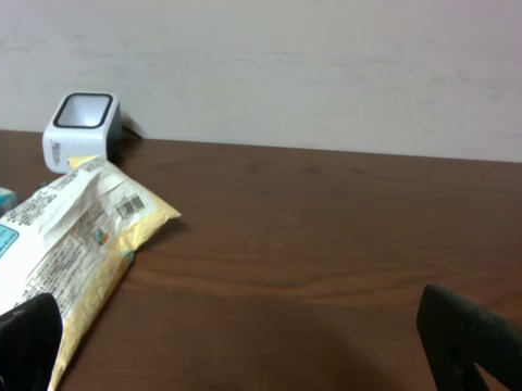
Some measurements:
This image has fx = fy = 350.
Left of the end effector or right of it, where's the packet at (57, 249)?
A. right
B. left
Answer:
B
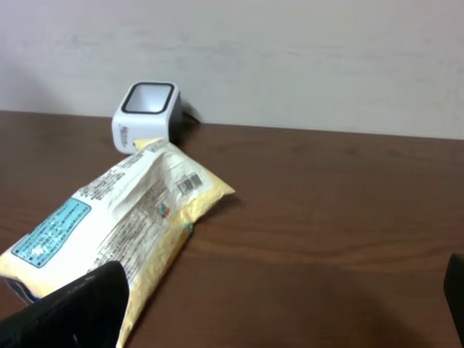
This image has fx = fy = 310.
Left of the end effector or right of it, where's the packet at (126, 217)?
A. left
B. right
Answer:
A
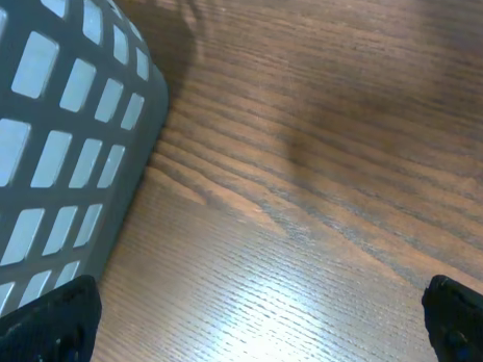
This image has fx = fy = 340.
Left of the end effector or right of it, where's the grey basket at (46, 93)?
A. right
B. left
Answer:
B
